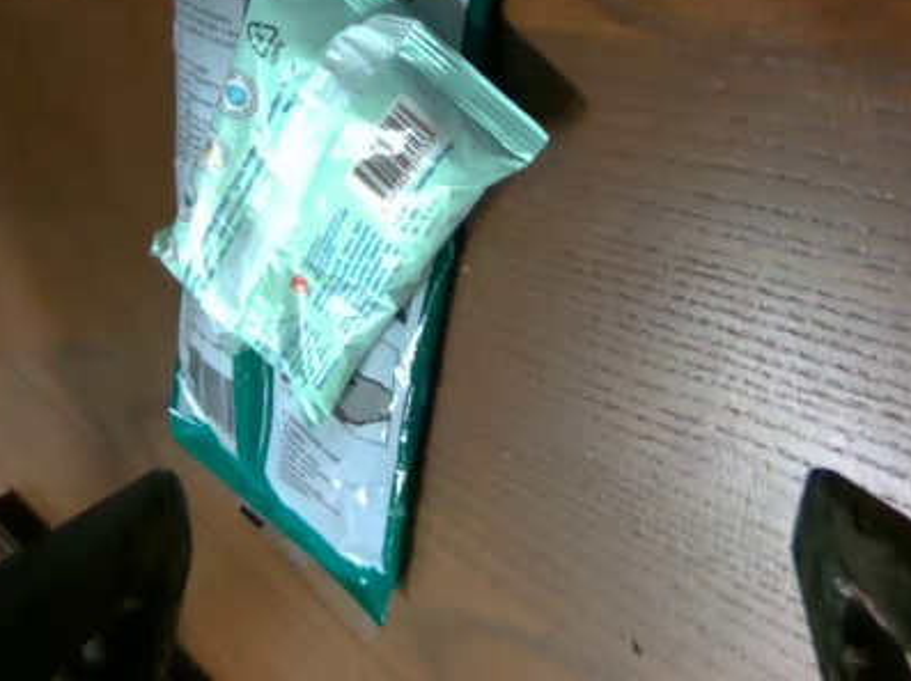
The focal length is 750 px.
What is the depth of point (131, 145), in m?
0.318
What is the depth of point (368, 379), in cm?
23.7
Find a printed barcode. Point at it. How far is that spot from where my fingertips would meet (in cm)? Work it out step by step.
Where the fingertips would meet: at (482, 538), depth ≈ 9.5 cm
Printed barcode: at (407, 145), depth ≈ 18.0 cm
Ahead = object depth - fingertip depth = 18.0 - 9.5 = 8.5 cm
Right of the fingertips ≈ -1.8 cm
Down from the fingertips ≈ -6.4 cm
Total distance = sqrt(ahead^2 + right^2 + down^2) = sqrt(8.5^2 + (-1.8)^2 + (-6.4)^2) = 10.8 cm
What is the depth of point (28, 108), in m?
0.376
